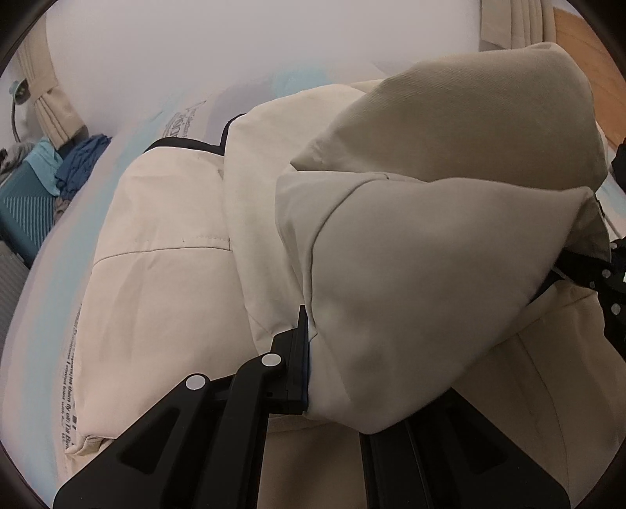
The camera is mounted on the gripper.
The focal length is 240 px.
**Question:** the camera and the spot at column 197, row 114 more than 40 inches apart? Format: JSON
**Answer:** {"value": false}

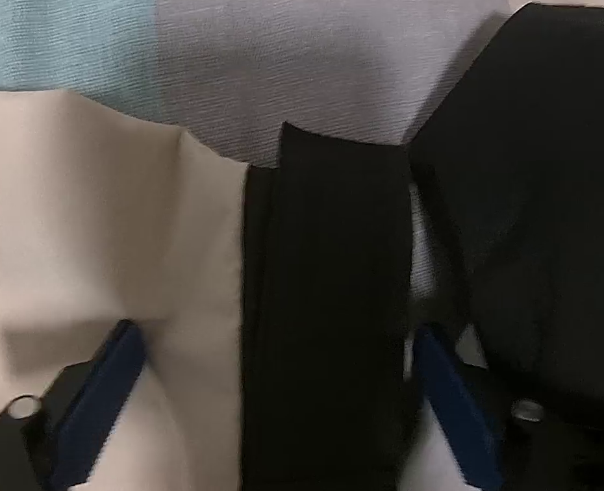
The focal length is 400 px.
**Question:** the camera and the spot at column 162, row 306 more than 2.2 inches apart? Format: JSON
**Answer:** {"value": true}

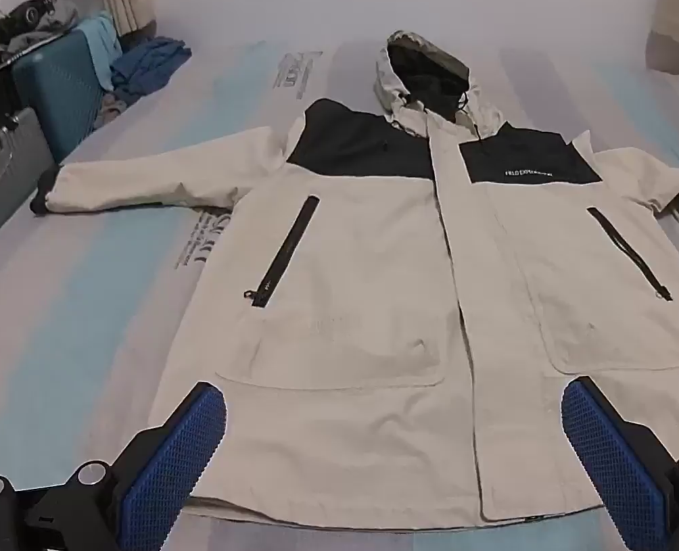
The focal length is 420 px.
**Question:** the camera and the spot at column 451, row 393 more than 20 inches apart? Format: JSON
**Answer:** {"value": false}

